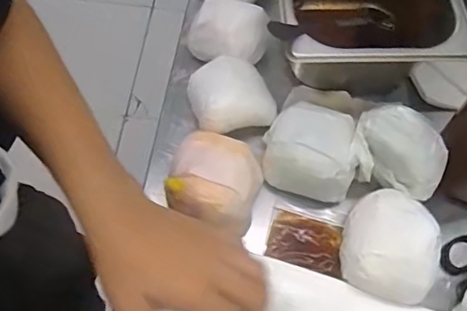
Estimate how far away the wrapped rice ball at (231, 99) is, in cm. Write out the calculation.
Endpoints: (187, 97), (273, 98)
Real span ≈ 8.4 cm
Apparent span = √((273 - 187)² + (98 - 97)²) = 86 px
Focal length ≈ 510 px
Depth = focal length · real span / apparent span = 510 · 8.4 / 86 = 49.8 cm
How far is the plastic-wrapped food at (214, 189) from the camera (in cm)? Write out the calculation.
Endpoints: (172, 161), (257, 194)
Real span ≈ 8.1 cm
Apparent span = √((257 - 172)² + (194 - 161)²) = 91 px
Depth = focal length · real span / apparent span = 510 · 8.1 / 91 = 45.4 cm
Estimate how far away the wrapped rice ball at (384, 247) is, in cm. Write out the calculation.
Endpoints: (391, 188), (391, 303)
Real span ≈ 9.6 cm
Apparent span = 303 - 188 = 115 px
Depth = focal length · real span / apparent span = 510 · 9.6 / 115 = 42.6 cm
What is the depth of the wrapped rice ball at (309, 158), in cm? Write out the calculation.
Endpoints: (309, 103), (309, 199)
Real span ≈ 8.8 cm
Apparent span = 199 - 103 = 96 px
Depth = focal length · real span / apparent span = 510 · 8.8 / 96 = 46.8 cm
